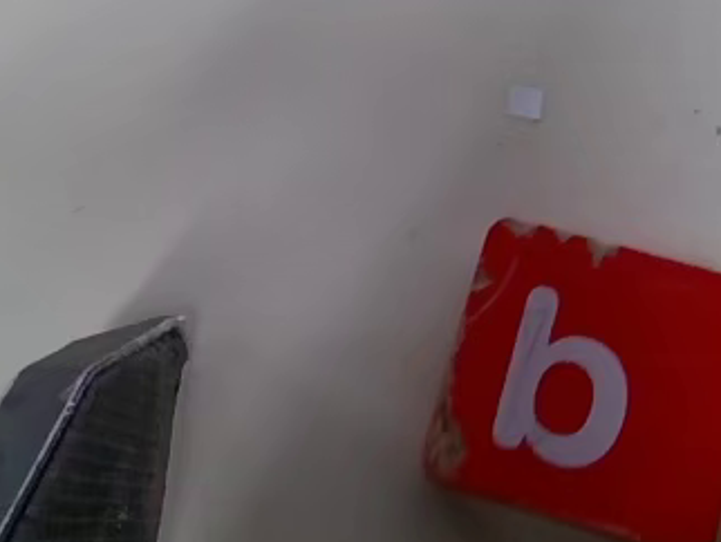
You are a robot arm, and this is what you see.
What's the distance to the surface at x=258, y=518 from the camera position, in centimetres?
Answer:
That's 9.6 cm.
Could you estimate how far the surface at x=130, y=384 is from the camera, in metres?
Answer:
Depth: 0.080 m.
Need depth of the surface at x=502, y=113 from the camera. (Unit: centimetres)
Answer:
The surface at x=502, y=113 sits about 11.2 cm away.
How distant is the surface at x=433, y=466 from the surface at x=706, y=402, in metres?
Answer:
~0.030 m
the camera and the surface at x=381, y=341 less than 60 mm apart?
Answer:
No
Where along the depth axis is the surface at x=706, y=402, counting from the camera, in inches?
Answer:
Close to 3.8 in.
